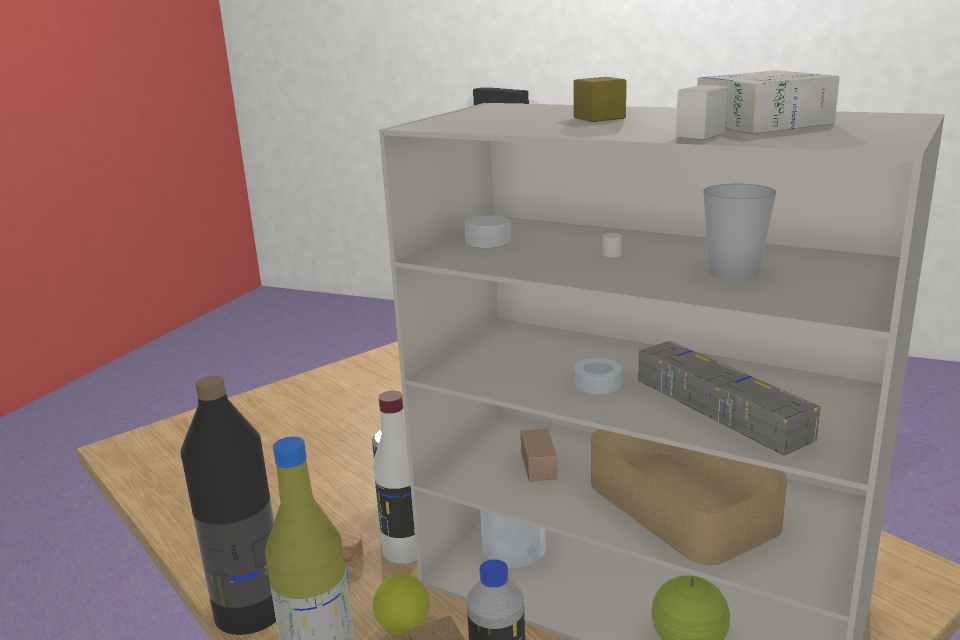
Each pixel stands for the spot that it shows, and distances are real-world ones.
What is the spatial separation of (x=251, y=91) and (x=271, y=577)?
13.001 feet

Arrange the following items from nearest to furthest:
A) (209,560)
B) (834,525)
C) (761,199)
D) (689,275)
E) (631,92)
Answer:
(761,199) < (689,275) < (834,525) < (209,560) < (631,92)

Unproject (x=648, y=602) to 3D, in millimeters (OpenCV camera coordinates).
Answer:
(202, 339, 1002)

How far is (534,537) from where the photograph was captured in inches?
42.09

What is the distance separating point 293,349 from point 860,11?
2.755 meters

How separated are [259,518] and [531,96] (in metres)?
3.126

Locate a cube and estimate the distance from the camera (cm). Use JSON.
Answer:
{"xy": [599, 99], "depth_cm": 82.9}

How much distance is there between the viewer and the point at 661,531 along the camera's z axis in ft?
2.894

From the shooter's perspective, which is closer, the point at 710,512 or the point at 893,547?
the point at 710,512

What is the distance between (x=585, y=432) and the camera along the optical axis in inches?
43.62

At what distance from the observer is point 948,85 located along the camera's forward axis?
10.257 ft

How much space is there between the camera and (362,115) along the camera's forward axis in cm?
416.5

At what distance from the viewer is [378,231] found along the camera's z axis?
436.8 cm

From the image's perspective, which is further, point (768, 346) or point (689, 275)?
point (768, 346)

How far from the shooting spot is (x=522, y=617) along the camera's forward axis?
2.911 ft

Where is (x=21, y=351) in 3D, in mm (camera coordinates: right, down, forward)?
(-1883, 129, 3432)

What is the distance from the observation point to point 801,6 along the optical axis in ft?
10.592

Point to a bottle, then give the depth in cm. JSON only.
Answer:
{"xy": [394, 482], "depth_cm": 105.6}

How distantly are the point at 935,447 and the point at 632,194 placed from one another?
2.393 m
